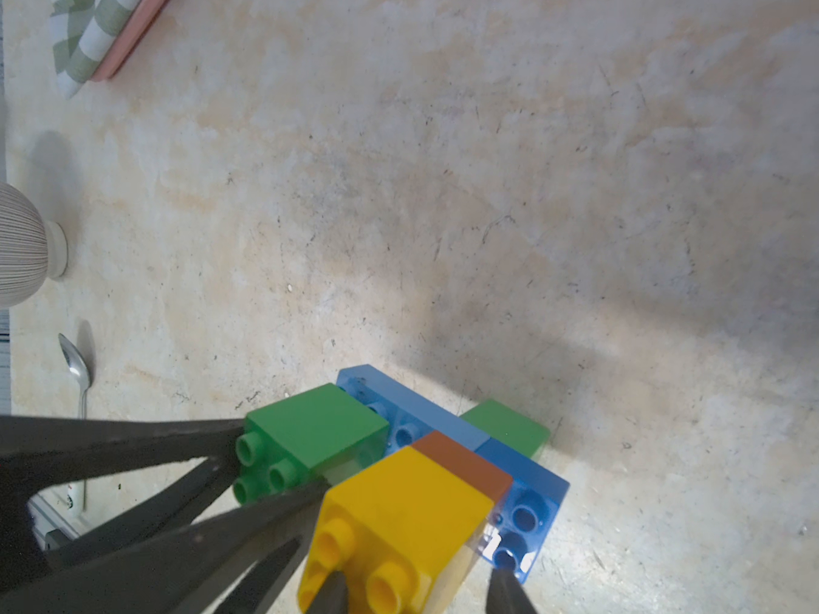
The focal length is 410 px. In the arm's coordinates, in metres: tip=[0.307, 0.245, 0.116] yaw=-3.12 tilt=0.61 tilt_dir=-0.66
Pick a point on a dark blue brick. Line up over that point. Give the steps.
Dark blue brick: at (531, 483)
Spot straight below the gripper: (427, 578)
Error right in the picture ≈ 0.013 m
Error up in the picture ≈ 0.008 m
Picture right, in the arm's axes = (cos(yaw), sin(yaw)) = (cos(-3.12), sin(-3.12)) = (-1.000, -0.022)
Picture up, in the arm's axes = (-sin(yaw), cos(yaw)) = (0.022, -1.000)
Move = error right · picture right + error up · picture up = 0.013 · (-1.000, -0.022) + 0.008 · (0.022, -1.000) = (-0.013, -0.008) m
Goal = tip + move = (0.307, 0.245) + (-0.013, -0.008) = (0.294, 0.237) m
Distance to move = √((-0.013)² + (-0.008)²) = 0.015 m
Already lined up (within 0.02 m)? 0.015 < 0.02, so yes
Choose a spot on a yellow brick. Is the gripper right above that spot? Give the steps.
Yellow brick: at (404, 501)
Spot straight below the gripper: (427, 578)
Error right in the picture ≈ -0.005 m
Error up in the picture ≈ 0.017 m
Picture right, in the arm's axes = (cos(yaw), sin(yaw)) = (cos(-3.12), sin(-3.12)) = (-1.000, -0.022)
Picture up, in the arm's axes = (-sin(yaw), cos(yaw)) = (0.022, -1.000)
Move = error right · picture right + error up · picture up = -0.005 · (-1.000, -0.022) + 0.017 · (0.022, -1.000) = (0.005, -0.017) m
Goal = tip + move = (0.307, 0.245) + (0.005, -0.017) = (0.312, 0.228) m
Distance to move = √(0.005² + (-0.017)²) = 0.018 m
Lined up (within 0.02 m)? 0.018 < 0.02, so yes
